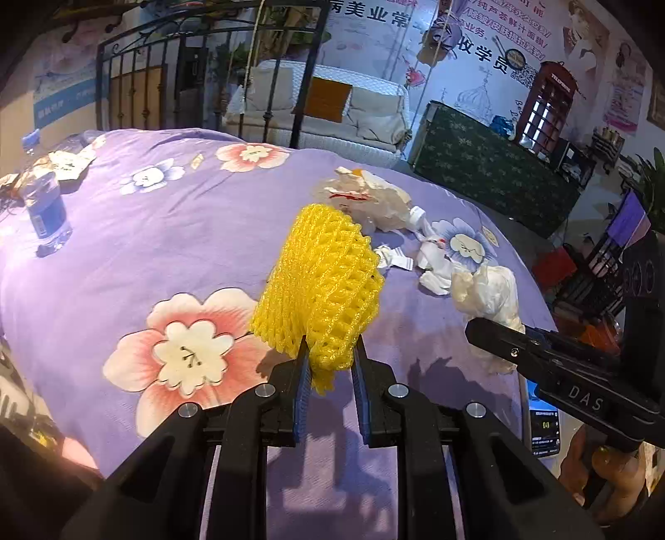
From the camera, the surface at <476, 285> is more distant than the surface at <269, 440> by 7.3 cm.
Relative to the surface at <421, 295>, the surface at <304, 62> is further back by 106.1 cm.
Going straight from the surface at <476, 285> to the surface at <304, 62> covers 201.2 cm.
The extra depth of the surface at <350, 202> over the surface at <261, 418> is 22.5 cm.
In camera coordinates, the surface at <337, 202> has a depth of 30.5 cm.
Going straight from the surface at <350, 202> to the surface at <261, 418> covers 26.4 cm.
